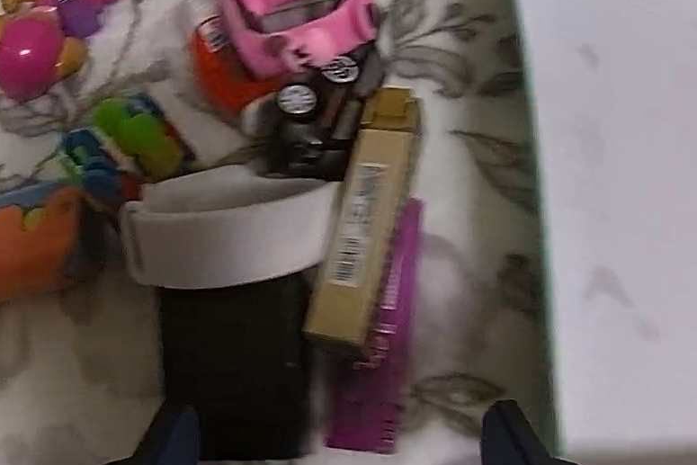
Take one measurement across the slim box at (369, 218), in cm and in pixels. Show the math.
Actual size ≈ 1.6 cm
Edges: (338, 210), (394, 226)
Apparent size = √((394 - 338)² + (226 - 210)²) = 58 px
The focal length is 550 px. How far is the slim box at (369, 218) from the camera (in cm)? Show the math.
Distance from the camera = focal length · actual size / apparent size = 550 · 1.6 / 58 = 15.2 cm
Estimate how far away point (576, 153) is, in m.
0.178
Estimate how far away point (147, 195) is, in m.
0.151
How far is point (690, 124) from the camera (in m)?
0.177
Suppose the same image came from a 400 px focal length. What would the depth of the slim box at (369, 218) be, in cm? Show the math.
Distance from the camera = focal length · actual size / apparent size = 400 · 1.6 / 58 = 11.0 cm
